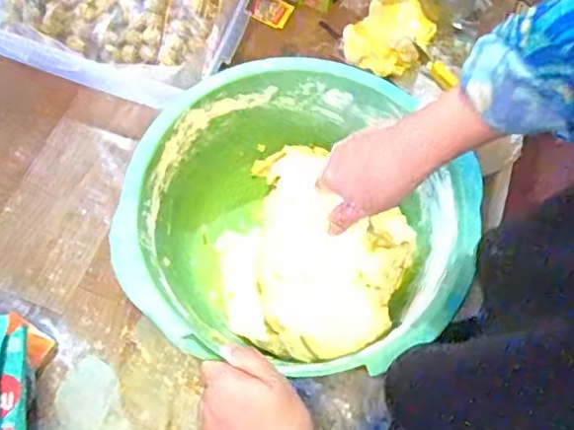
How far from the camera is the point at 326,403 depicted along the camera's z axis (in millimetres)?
534

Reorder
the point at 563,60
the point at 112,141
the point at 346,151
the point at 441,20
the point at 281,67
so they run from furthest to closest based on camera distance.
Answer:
the point at 441,20 > the point at 112,141 > the point at 281,67 > the point at 346,151 > the point at 563,60

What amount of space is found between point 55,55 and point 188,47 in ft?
0.450

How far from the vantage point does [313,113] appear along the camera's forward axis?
574 mm

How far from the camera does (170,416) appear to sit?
518 mm

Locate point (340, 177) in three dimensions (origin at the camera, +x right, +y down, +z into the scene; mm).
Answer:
(42, -30, 464)

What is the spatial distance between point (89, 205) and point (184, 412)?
0.752ft

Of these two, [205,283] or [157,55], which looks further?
[157,55]

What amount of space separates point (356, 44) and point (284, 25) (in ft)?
0.317

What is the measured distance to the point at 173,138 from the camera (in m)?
0.519

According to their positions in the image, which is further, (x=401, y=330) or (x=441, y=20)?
(x=441, y=20)

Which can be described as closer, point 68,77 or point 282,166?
point 282,166

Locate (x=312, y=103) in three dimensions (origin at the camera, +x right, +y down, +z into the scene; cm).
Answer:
(2.5, -10.8, 56.6)

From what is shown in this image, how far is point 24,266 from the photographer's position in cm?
56.5

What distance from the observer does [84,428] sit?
51.0 centimetres

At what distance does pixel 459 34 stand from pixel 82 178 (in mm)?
461

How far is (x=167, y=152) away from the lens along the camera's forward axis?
51.9 cm

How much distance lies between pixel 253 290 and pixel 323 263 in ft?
0.245

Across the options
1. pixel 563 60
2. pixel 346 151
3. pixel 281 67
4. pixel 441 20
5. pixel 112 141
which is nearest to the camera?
pixel 563 60

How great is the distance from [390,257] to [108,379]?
10.79 inches

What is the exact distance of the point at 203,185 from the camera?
59.0 centimetres

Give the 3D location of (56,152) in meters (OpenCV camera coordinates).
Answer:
(-0.243, -0.066, 0.618)

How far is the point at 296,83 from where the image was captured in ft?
1.800
